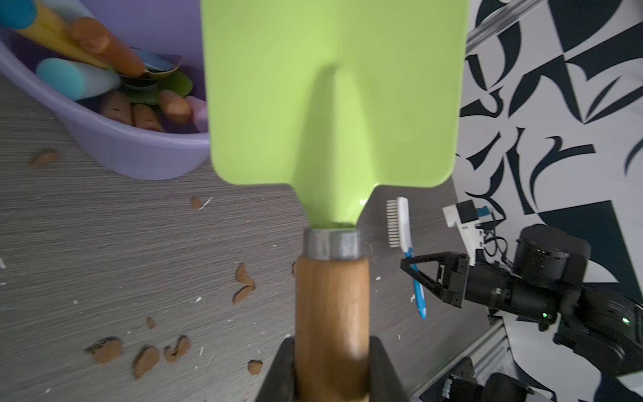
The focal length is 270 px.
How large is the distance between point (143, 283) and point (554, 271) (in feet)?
1.579

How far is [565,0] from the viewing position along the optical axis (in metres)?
0.583

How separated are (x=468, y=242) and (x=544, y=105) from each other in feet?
1.542

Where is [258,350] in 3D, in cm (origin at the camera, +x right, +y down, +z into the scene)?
(-8.6, 19.0, 35.9)

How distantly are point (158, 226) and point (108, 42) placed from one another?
7.60 inches

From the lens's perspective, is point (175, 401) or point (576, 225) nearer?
point (175, 401)

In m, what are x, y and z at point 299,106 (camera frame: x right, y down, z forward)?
(-0.006, -0.023, 0.071)

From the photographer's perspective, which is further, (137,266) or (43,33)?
(137,266)

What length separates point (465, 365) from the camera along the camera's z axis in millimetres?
579

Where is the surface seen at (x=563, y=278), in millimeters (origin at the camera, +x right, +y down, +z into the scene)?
(289, 87, 309)

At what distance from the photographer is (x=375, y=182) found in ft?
0.250

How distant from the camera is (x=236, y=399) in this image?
1.087 ft

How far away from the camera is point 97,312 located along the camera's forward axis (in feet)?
0.915

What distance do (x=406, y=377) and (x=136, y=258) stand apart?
489 millimetres

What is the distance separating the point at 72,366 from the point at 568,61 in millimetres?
973

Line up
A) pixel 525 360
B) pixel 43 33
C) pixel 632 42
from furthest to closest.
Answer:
1. pixel 525 360
2. pixel 632 42
3. pixel 43 33

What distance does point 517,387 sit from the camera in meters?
0.451

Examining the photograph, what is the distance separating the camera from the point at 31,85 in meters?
0.154

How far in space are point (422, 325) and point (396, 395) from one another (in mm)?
557

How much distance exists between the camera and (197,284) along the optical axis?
13.23 inches

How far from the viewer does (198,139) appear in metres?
0.201

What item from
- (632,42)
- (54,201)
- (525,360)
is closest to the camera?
(54,201)

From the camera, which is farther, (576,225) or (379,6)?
(576,225)
